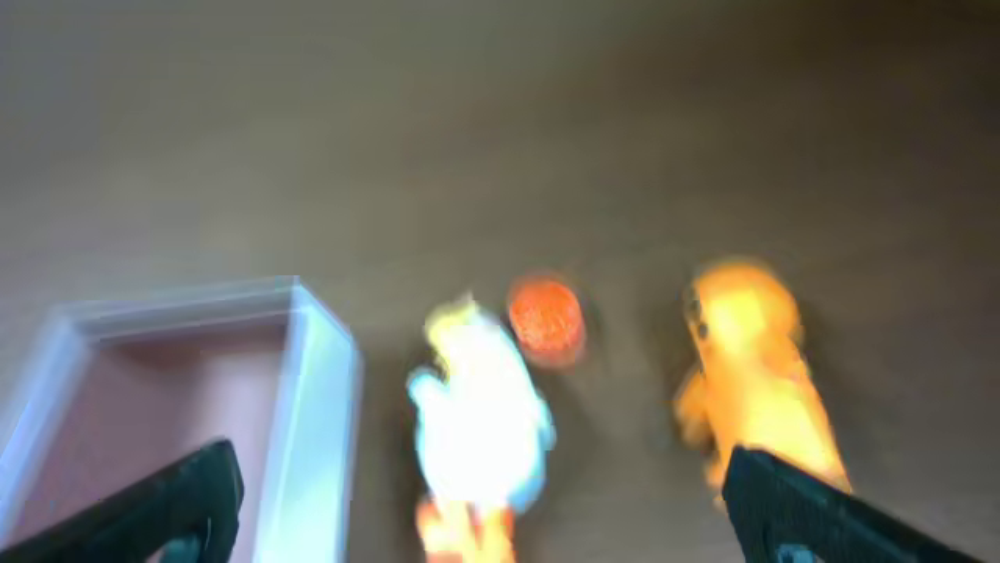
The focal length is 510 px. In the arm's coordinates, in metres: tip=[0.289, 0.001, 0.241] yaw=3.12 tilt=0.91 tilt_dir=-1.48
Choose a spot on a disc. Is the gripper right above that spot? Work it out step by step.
Disc: pixel (546, 316)
Spot straight below the gripper: (551, 518)
Gap right in the image ≈ 0.002 m
Gap up in the image ≈ 0.132 m
Image right, in the arm's axes = (cos(yaw), sin(yaw)) = (cos(3.12), sin(3.12)) = (-1.000, 0.022)
Image up, in the arm's axes = (-sin(yaw), cos(yaw)) = (-0.022, -1.000)
Move = gap right · image right + gap up · image up = 0.002 · (-1.000, 0.022) + 0.132 · (-0.022, -1.000) = (-0.005, -0.132) m
Target = tip + move = (0.289, 0.001) + (-0.005, -0.132) = (0.284, -0.131) m
Distance to move = √((-0.005)² + (-0.132)²) = 0.132 m
Lined up (within 0.02 m)? 0.132 ≥ 0.02, so no
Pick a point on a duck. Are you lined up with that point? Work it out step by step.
Duck: pixel (482, 415)
Spot straight below the gripper: (551, 518)
Gap right in the image ≈ -0.037 m
Gap up in the image ≈ 0.055 m
Image right, in the arm's axes = (cos(yaw), sin(yaw)) = (cos(3.12), sin(3.12)) = (-1.000, 0.022)
Image up, in the arm's axes = (-sin(yaw), cos(yaw)) = (-0.022, -1.000)
Move = gap right · image right + gap up · image up = -0.037 · (-1.000, 0.022) + 0.055 · (-0.022, -1.000) = (0.036, -0.056) m
Target = tip + move = (0.289, 0.001) + (0.036, -0.056) = (0.325, -0.055) m
Distance to move = √(0.036² + (-0.056)²) = 0.067 m
Lined up (within 0.02 m)? 0.067 ≥ 0.02, so no
